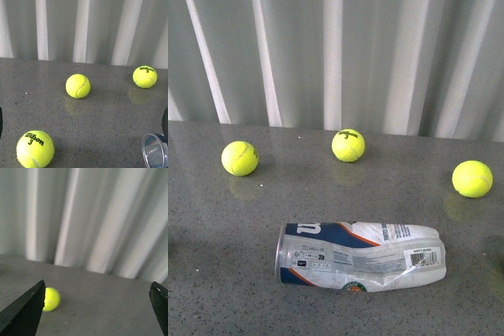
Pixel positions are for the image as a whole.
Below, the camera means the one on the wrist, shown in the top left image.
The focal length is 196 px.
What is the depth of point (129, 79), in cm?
64.6
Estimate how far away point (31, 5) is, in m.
0.641
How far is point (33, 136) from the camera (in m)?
0.347
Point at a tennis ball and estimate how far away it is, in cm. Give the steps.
Pixel: (35, 149)
Edge pixels: (16, 150), (54, 150)
Size in pixels = 54 − 16 = 38 px
True size ≈ 6.7 cm
Distance from the camera = focal length × true size / size in pixels = 196 × 6.7 / 38 = 34.6 cm
